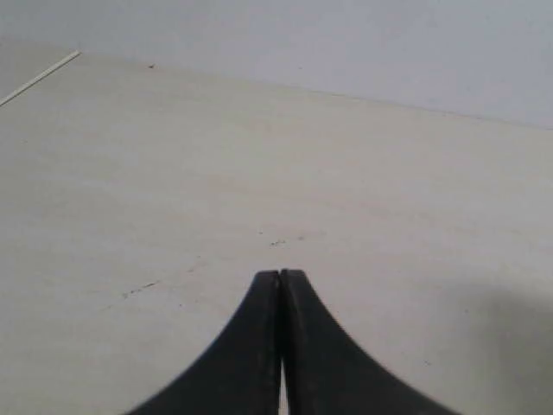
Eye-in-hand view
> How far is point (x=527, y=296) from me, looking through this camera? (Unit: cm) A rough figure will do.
The depth is 37 centimetres.
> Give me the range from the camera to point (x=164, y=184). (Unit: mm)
About 428 millimetres from the camera.
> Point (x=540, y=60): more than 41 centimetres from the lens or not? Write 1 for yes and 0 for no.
1
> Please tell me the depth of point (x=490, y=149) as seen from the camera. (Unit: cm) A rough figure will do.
Point (x=490, y=149) sits about 58 centimetres away.
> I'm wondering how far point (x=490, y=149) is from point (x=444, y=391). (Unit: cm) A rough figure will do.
About 39 centimetres, straight-line.
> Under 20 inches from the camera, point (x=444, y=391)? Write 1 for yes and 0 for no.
1
